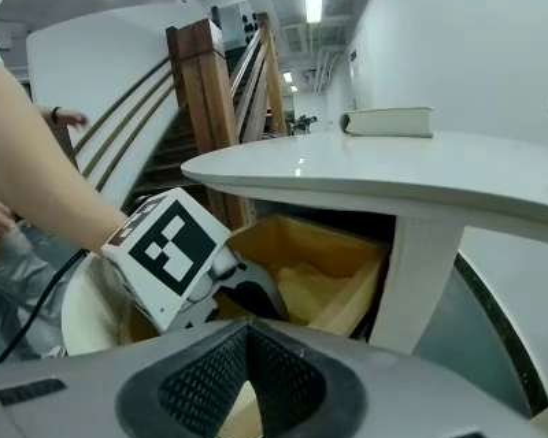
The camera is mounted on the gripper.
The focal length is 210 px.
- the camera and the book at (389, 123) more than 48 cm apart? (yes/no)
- no
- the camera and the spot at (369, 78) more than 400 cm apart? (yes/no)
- no
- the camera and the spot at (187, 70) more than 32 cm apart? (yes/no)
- yes
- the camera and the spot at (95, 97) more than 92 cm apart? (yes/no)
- yes
